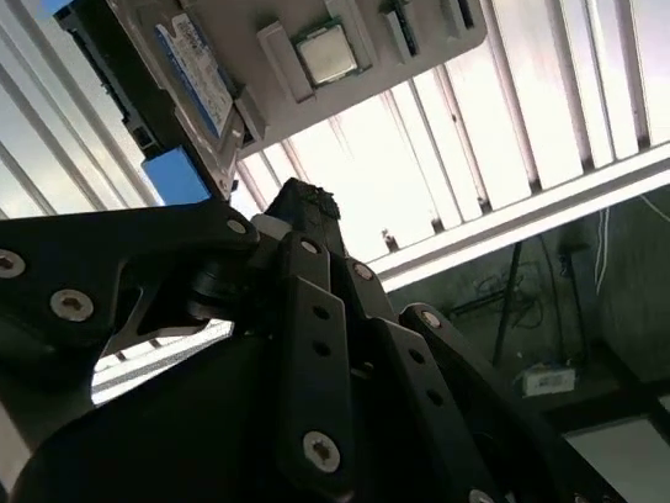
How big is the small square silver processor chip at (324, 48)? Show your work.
Actual size: about 3.3 cm
Edges: (316, 31), (339, 77)
Apparent size = sqrt((339 - 316)^2 + (77 - 31)^2) = 51 px
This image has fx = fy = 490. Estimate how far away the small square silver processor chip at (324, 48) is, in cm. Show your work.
Depth = focal length * actual size / apparent size = 490 * 3.3 / 51 = 31.7 cm
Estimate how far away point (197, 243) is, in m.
0.101
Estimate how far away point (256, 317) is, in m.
0.107
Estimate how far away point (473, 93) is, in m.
0.348
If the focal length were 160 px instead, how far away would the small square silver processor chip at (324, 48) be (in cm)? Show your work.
Depth = focal length * actual size / apparent size = 160 * 3.3 / 51 = 10.4 cm
